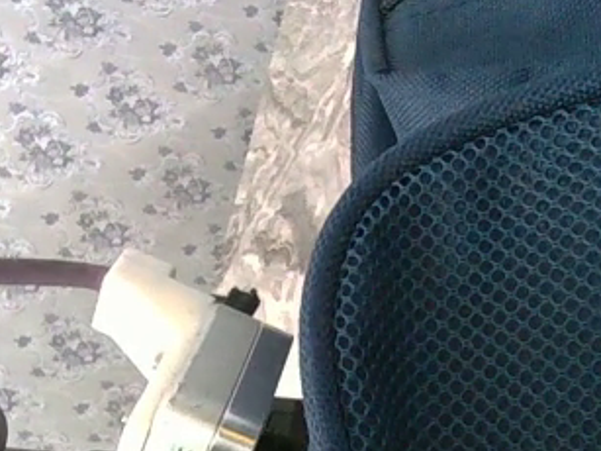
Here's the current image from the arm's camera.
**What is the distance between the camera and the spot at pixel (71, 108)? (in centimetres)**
69.3

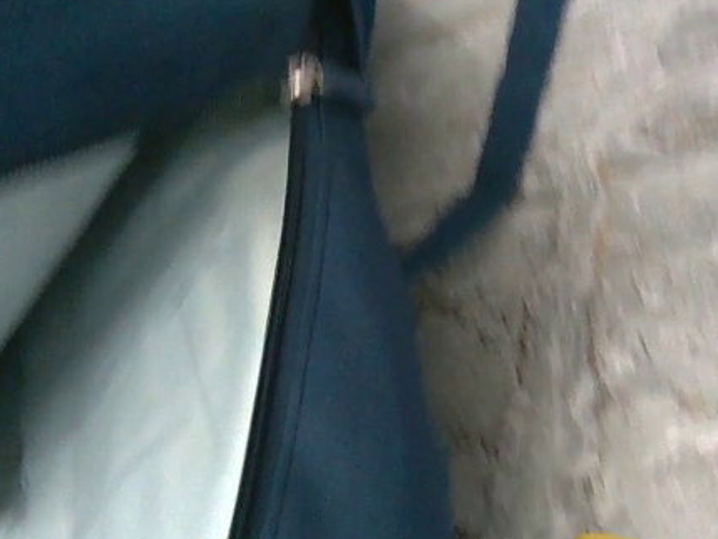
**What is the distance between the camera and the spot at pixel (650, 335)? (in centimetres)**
21.1

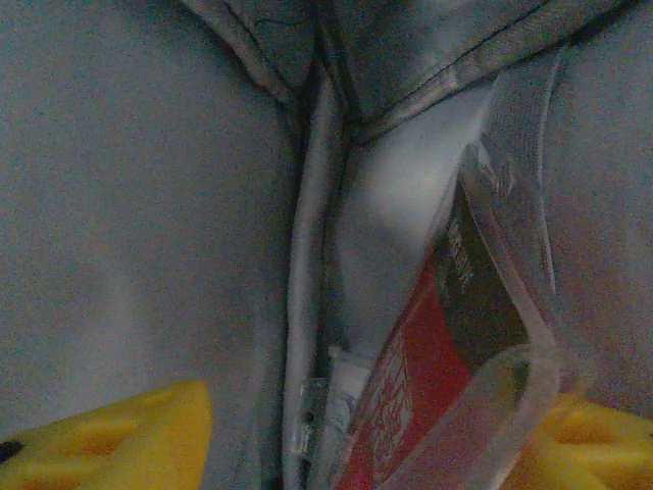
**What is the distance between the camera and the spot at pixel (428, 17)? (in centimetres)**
15.8

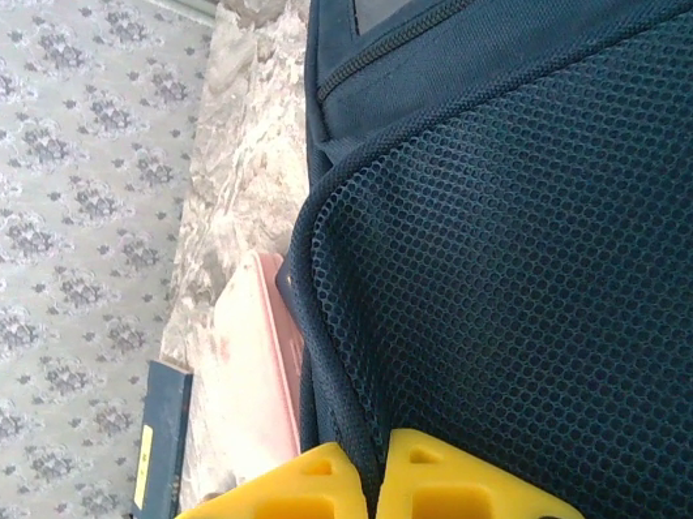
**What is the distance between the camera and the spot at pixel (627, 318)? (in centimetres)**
10.9

